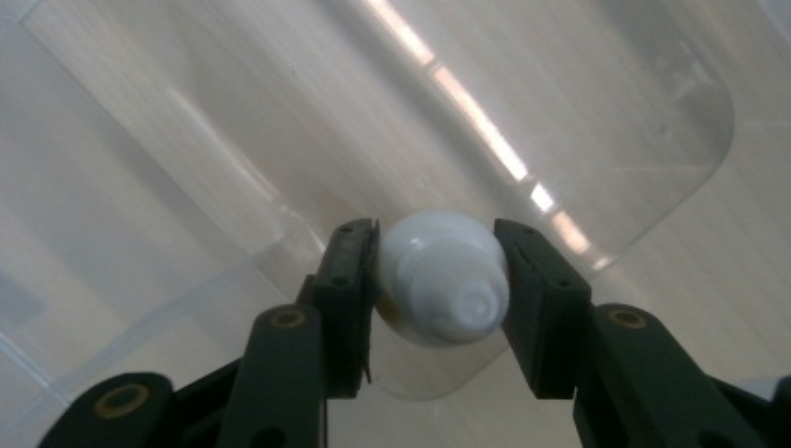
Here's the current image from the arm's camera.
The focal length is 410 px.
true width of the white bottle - 2.7 cm
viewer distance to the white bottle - 7.7 cm
